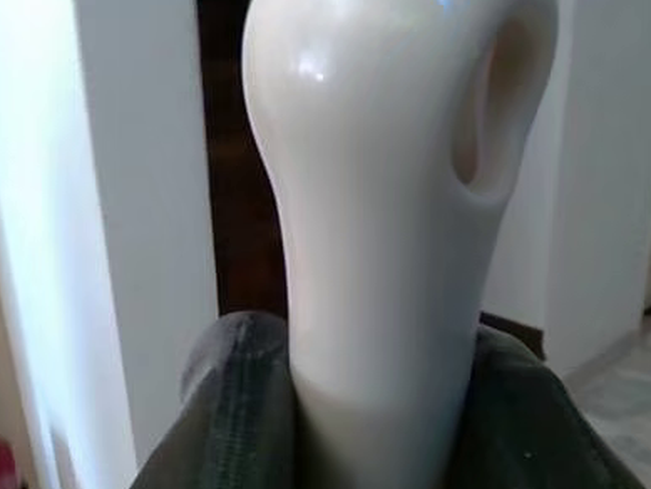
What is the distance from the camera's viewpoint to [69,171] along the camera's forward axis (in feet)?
2.586

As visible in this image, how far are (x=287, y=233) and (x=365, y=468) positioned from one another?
2.7 centimetres

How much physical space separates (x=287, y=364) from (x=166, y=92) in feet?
2.510

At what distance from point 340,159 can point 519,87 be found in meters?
0.020

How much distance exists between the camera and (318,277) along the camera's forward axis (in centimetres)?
6.7

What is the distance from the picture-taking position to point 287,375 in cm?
7.2

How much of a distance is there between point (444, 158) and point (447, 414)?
27 mm

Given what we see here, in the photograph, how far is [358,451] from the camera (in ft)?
0.238

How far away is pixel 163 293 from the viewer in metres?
0.842

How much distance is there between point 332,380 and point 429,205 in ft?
0.070

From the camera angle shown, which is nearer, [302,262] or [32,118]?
[302,262]

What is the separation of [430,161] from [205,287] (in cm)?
84.1

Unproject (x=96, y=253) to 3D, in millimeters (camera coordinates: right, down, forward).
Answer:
(-265, 11, 792)

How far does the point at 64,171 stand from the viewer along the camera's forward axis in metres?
0.800

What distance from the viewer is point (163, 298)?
0.844 meters

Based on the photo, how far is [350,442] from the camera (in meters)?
0.072

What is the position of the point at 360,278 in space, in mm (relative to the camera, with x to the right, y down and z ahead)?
(3, 3, 65)

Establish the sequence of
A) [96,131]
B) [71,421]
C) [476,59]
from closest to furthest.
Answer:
[476,59] → [96,131] → [71,421]

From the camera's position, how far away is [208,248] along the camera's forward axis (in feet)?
2.869

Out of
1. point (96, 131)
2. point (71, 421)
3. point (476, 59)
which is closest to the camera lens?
point (476, 59)

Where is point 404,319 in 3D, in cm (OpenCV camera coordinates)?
(0.8, 0.7, 6.6)

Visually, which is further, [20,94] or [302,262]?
[20,94]

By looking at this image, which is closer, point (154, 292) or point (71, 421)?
point (154, 292)
